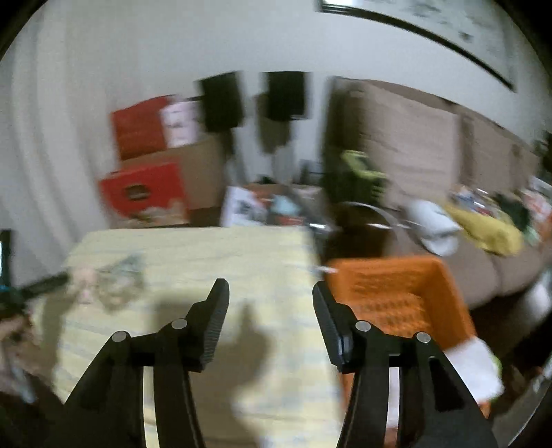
I'd like to know which is nearer the camera: point (x=276, y=373) or point (x=331, y=327).
[A] point (x=276, y=373) [B] point (x=331, y=327)
[B] point (x=331, y=327)
Tell me whether point (x=239, y=126) is closer to the camera than point (x=326, y=170).
[A] No [B] Yes
[B] Yes
What's the camera's distance to point (x=149, y=160)?
[A] 657 mm [B] 934 mm
[A] 657 mm
More than 400 mm between the camera and point (x=191, y=79)?
[A] Yes [B] No
[A] Yes
What's the camera depth reading for point (x=208, y=119)?
[A] 250 mm [B] 420 mm [C] 706 mm
[C] 706 mm
What's the spatial distance between point (x=326, y=170) and point (x=191, y=79)?
[A] 507 mm [B] 791 mm [C] 1233 mm
[B] 791 mm
Find the distance between point (x=208, y=119) and point (x=276, y=373).
[A] 5827 mm [B] 806 mm [C] 1559 mm [D] 3014 mm
[B] 806 mm
